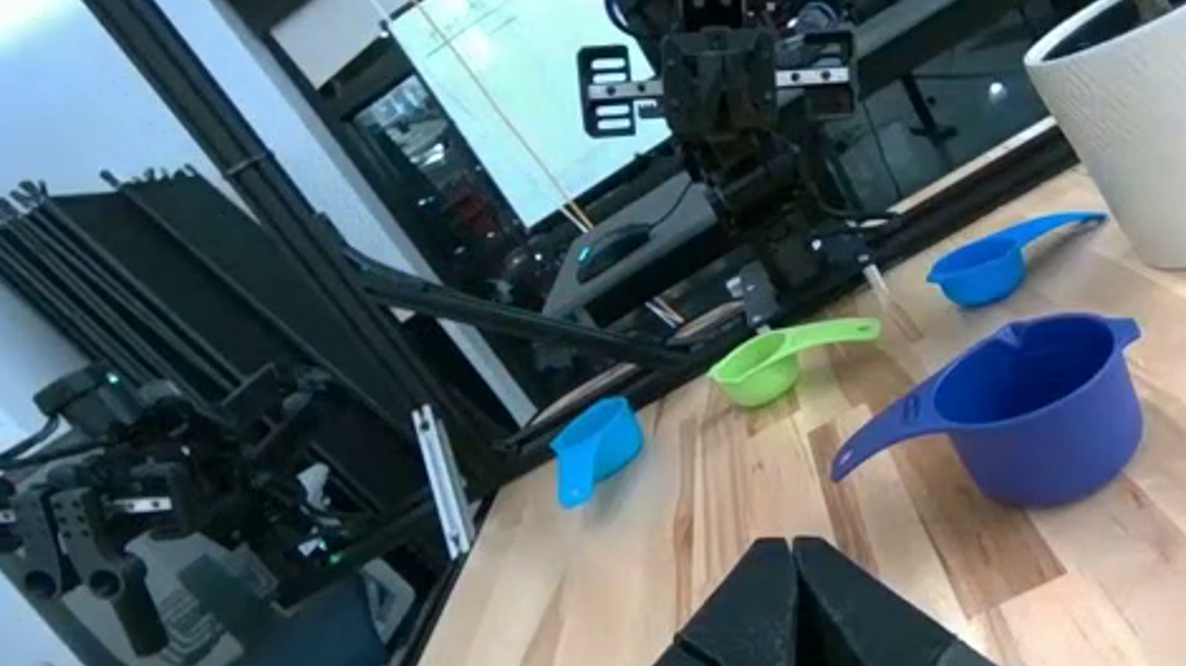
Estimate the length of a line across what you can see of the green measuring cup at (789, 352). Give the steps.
True size ≈ 10.4 cm
Edges: (726, 390), (847, 318)
Size in pixels = √((847 - 726)² + (390 - 318)²) = 141 px
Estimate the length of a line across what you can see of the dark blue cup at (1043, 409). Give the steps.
True size ≈ 11.0 cm
Edges: (886, 409), (1139, 409)
Size in pixels = 1139 - 886 = 253 px
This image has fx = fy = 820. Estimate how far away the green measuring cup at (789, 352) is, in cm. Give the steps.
Distance from the camera = focal length · true size / size in pixels = 820 · 10.4 / 141 = 60.5 cm
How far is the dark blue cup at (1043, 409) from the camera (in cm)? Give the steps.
Distance from the camera = focal length · true size / size in pixels = 820 · 11.0 / 253 = 35.7 cm
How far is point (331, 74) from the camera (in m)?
3.450
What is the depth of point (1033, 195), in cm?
69.1
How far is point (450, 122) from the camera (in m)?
3.335
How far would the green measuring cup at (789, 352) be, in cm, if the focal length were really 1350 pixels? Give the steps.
Distance from the camera = focal length · true size / size in pixels = 1350 · 10.4 / 141 = 99.6 cm
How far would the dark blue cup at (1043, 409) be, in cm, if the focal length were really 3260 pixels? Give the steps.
Distance from the camera = focal length · true size / size in pixels = 3260 · 11.0 / 253 = 141.7 cm
